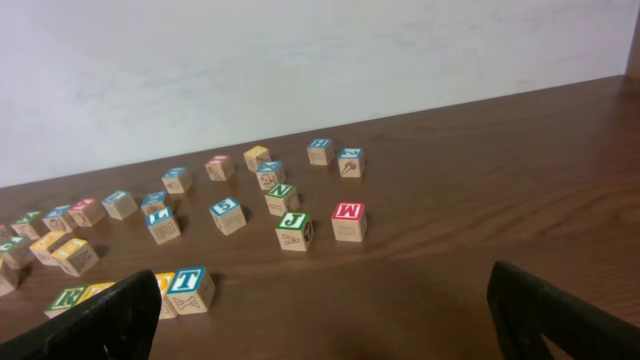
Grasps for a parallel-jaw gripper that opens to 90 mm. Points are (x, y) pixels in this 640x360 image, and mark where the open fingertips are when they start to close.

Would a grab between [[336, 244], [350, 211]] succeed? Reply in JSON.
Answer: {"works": true}

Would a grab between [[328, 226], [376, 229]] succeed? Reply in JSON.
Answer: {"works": true}

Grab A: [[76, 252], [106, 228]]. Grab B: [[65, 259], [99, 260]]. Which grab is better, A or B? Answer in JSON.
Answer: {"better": "B", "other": "finger_hits_object"}

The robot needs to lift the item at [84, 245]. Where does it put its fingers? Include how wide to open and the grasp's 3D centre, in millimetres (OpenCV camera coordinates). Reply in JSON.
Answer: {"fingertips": [[63, 277], [96, 249]], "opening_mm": 46, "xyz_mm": [-286, 102, 390]}

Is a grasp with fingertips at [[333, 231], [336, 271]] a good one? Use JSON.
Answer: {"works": false, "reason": "misses"}

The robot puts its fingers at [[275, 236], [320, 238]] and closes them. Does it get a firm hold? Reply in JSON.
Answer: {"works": true}

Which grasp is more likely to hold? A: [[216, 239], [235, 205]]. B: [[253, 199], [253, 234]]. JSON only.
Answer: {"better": "A", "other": "slips"}

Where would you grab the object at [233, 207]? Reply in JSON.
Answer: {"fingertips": [[211, 233], [248, 210]]}

